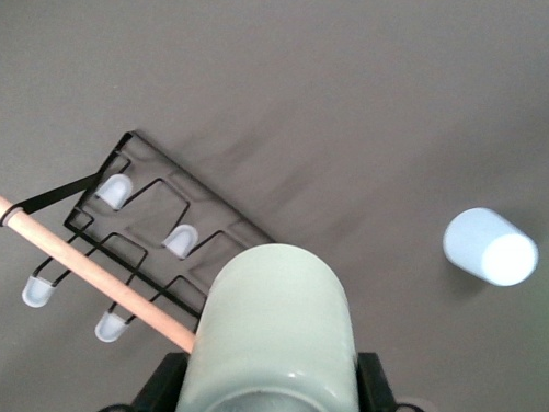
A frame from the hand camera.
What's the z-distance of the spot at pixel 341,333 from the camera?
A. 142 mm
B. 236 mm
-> A
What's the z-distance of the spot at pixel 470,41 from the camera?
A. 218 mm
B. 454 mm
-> B
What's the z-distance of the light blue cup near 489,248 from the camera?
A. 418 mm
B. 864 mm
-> A
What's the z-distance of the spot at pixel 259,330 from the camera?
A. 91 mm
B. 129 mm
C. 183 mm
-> B
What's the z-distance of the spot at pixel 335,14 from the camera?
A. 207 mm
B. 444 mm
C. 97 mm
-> B
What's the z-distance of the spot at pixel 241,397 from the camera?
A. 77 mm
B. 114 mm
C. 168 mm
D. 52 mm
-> B
